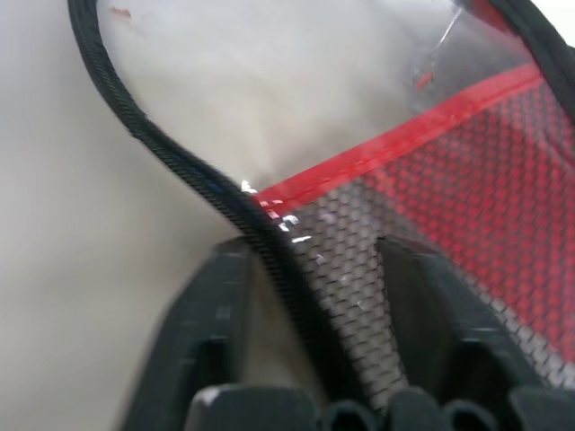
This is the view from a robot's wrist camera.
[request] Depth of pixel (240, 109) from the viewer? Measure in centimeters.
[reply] 12.6
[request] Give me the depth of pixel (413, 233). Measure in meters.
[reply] 0.112
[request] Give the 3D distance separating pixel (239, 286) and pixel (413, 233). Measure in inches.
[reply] 2.5
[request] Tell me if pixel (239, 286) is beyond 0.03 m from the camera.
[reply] yes
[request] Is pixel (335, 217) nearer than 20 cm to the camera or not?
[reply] yes
